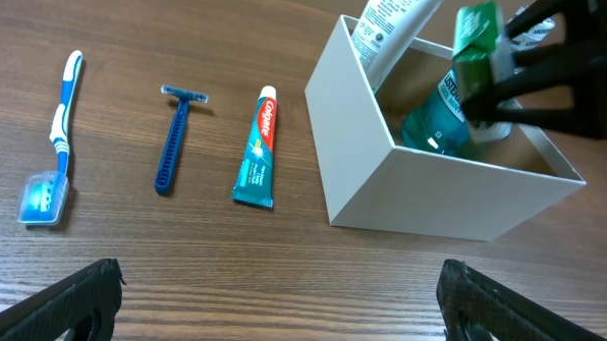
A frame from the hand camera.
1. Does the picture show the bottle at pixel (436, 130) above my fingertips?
yes
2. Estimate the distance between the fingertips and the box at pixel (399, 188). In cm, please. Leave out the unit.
17.8
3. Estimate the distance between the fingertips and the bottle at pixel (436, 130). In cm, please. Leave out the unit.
31.5
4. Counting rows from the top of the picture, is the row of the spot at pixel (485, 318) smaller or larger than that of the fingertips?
larger
